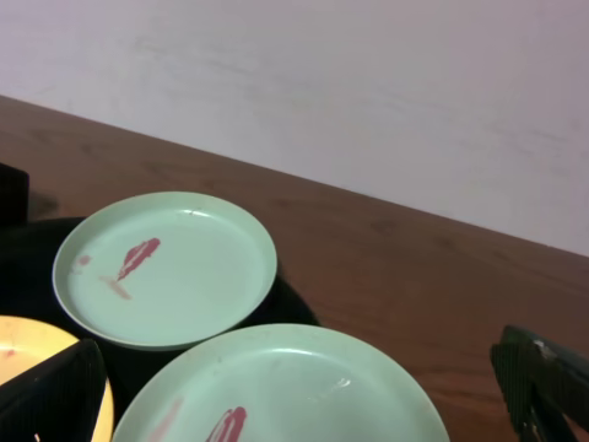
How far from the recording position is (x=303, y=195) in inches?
22.68

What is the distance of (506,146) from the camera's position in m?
0.547

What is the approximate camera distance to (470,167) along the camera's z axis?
0.569 metres

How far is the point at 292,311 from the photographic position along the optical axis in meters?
0.342

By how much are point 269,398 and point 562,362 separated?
0.219 metres

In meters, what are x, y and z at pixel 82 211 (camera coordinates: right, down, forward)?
(-0.234, -0.010, 0.436)

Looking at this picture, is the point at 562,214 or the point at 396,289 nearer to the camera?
the point at 396,289

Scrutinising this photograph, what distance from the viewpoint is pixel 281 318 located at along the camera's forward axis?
342 mm

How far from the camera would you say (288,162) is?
63.0 cm

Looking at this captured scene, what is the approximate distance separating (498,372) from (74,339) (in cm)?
26.0

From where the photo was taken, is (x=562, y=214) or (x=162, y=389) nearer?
(x=162, y=389)

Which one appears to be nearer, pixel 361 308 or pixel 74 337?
pixel 74 337

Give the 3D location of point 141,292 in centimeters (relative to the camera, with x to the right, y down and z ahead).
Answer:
(-12.6, 5.9, 32.6)

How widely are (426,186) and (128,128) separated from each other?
0.498 metres

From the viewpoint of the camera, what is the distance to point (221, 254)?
0.378 meters

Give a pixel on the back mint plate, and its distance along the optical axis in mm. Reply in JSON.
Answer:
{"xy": [166, 270], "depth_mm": 350}

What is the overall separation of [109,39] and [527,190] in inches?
26.23

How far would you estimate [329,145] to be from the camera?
0.604 meters
